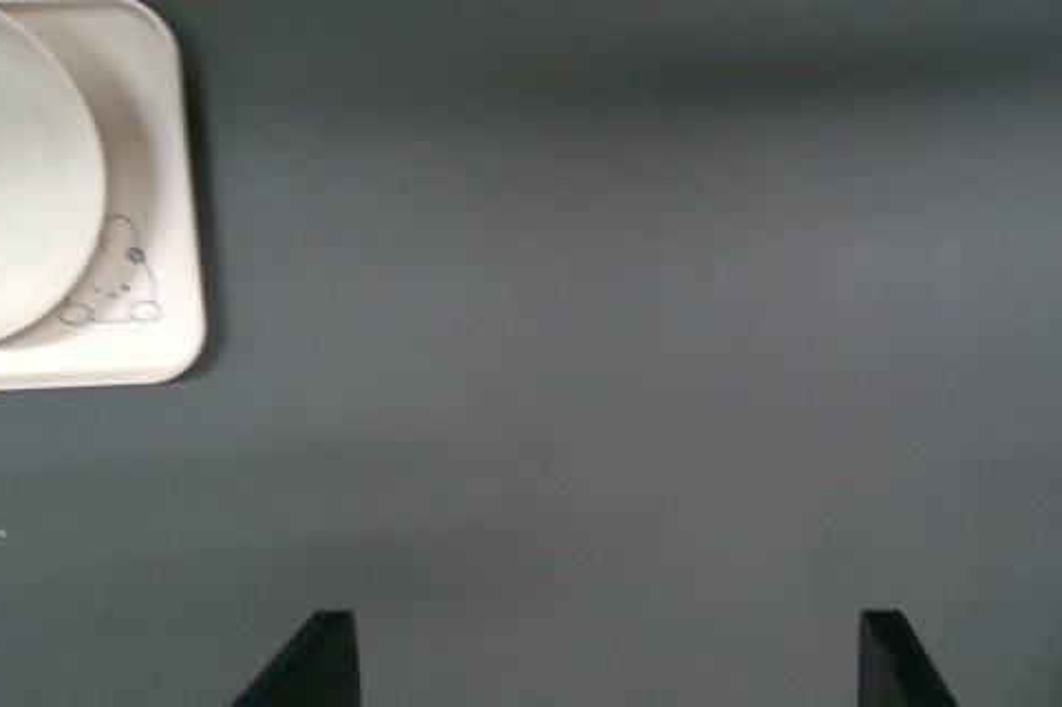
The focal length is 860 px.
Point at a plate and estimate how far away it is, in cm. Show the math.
Location: (16, 169)
Edge pixels: (22, 25), (22, 330)
Apparent size = 330 - 25 = 305 px
Physical size: about 17.1 cm
Distance from the camera = focal length * physical size / apparent size = 860 * 17.1 / 305 = 48.2 cm
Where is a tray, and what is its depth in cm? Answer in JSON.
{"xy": [157, 182], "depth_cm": 49.7}
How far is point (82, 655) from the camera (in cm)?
53.2
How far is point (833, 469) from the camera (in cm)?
54.0
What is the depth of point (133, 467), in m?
0.520
